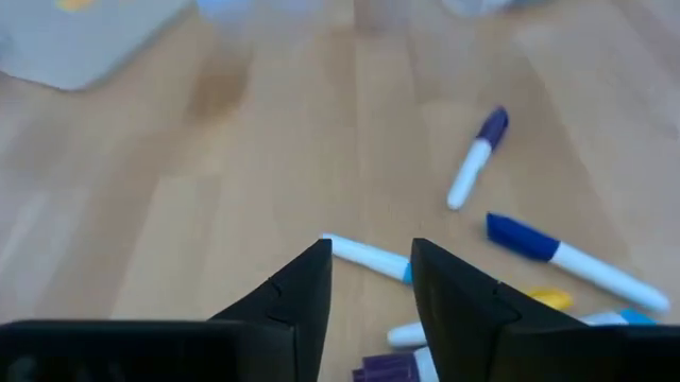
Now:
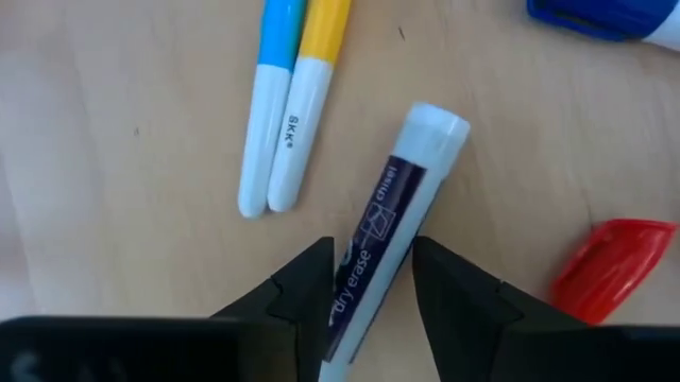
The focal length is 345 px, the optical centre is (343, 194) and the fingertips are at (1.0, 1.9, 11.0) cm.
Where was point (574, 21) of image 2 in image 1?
[511, 245]
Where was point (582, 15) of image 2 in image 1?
[515, 242]
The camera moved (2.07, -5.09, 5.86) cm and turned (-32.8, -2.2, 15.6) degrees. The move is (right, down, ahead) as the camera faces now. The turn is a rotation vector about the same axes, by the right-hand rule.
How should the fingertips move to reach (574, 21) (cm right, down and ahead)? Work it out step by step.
Match in image 1: (511, 245)
Lens distortion: small
With the camera's turn undone = (511, 245) rotated by (32.8, 2.2, -15.6) degrees = (530, -21)
Shift in x = 530 - 574 = -44 px
Pixels from centre = 530 - 343 = 187 px
Depth = (focal length · move right - pixels from centre · move ahead) / shift = (345 · 2.07 - 187 · 5.86) / (-44) = (714.15 - 1095.82) / (-44) = -381.67 / (-44) = 8.7 cm
Right of the camera ≈ 6.0 cm
Down from the camera ≈ -4.5 cm
From the fingertips = (right, down, depth) - fingertips = (6.0, -4.5, 8.7) - (1.0, 1.9, 11.0) = (5.0, -6.4, -2.3) cm
Between the fingers? no
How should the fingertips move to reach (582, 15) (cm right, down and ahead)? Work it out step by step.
Match in image 1: (515, 242)
Lens distortion: small
With the camera's turn undone = (515, 242) rotated by (32.8, 2.2, -15.6) degrees = (535, -27)
Shift in x = 535 - 582 = -47 px
Pixels from centre = 535 - 343 = 192 px
Depth = (focal length · move right - pixels from centre · move ahead) / shift = (345 · 2.07 - 192 · 5.86) / (-47) = (714.15 - 1125.12) / (-47) = -410.97 / (-47) = 8.7 cm
Right of the camera = (x - centre x) · depth / focal length = (582 - 343) · 8.7 / 345 = 6.0 cm
Down from the camera = (y - centre y) · depth / focal length = (15 - 194) · 8.7 / 345 = -4.5 cm
From the fingertips = (right, down, depth) - fingertips = (6.0, -4.5, 8.7) - (1.0, 1.9, 11.0) = (5.0, -6.4, -2.3) cm
Between the fingers? no
